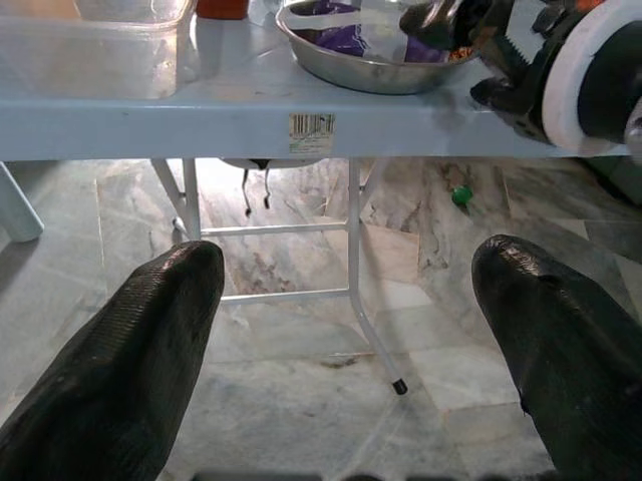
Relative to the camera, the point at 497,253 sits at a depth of 0.092 m.
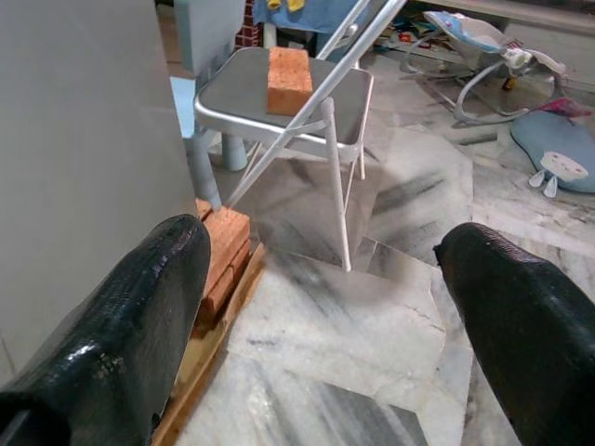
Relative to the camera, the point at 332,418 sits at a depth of 0.781 m.
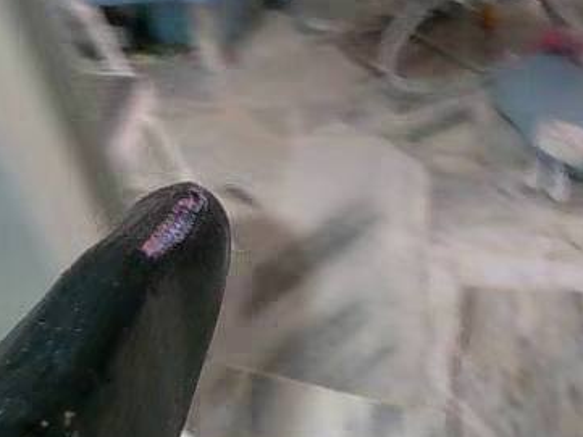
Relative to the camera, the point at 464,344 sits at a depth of 1.027 m.
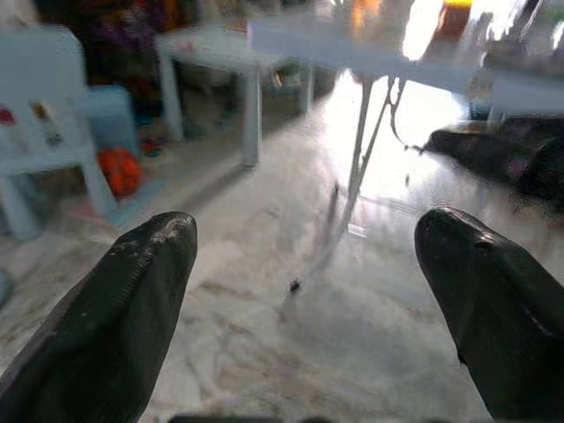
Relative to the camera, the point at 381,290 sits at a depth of 1.113 m.
